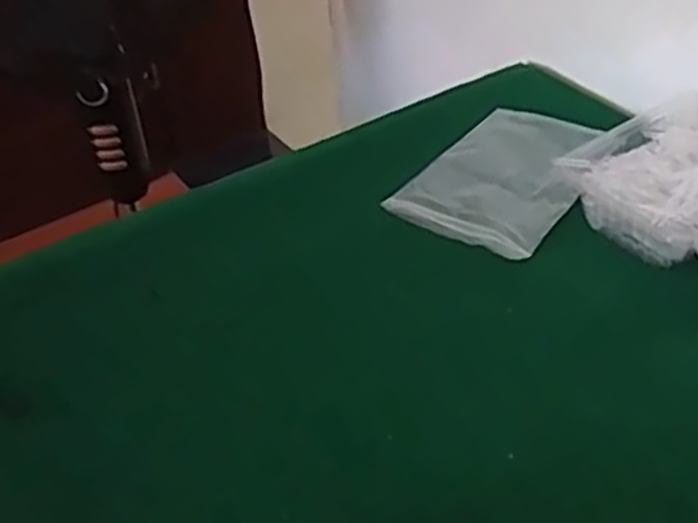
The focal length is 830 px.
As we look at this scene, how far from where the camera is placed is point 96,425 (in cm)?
51.9

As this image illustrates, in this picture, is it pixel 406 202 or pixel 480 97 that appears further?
pixel 480 97

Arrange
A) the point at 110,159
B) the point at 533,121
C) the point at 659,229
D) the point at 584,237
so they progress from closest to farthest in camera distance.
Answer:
the point at 659,229 → the point at 584,237 → the point at 533,121 → the point at 110,159

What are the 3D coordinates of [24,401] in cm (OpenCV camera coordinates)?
(-20.5, 8.9, 53.8)

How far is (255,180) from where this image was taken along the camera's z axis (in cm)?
68.6

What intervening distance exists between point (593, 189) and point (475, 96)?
0.217 metres

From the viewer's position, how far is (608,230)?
616mm

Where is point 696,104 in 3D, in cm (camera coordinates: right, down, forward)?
(28.9, -13.1, 68.0)

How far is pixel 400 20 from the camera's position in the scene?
104.4 centimetres

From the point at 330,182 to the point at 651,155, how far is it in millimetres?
250

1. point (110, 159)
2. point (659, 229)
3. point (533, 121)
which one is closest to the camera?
point (659, 229)

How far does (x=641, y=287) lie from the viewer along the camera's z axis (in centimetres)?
58.0

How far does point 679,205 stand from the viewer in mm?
567

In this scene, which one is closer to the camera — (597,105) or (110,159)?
(597,105)

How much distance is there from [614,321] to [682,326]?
0.044m

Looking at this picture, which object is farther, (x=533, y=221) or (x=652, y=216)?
(x=533, y=221)

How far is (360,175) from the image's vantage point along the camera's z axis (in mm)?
682

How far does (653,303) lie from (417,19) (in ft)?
1.905

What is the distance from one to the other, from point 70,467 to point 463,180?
0.367 metres

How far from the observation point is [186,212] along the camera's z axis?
66.1 cm

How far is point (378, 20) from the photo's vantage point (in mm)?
1058

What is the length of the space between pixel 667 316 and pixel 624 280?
0.143 feet

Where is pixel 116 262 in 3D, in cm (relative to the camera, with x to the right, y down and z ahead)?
(-17.2, 0.1, 63.4)
